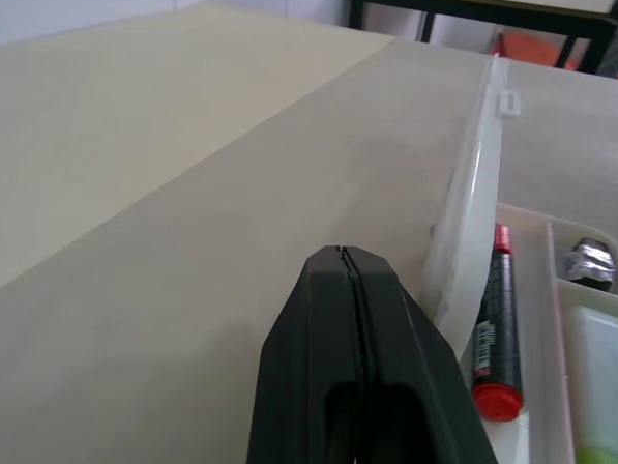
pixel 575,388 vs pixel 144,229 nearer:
Pixel 575,388.
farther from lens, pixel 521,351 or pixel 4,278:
Pixel 4,278.
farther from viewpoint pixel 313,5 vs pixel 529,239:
Pixel 313,5.
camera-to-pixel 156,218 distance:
0.25 metres.
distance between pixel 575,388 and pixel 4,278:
0.27 metres.
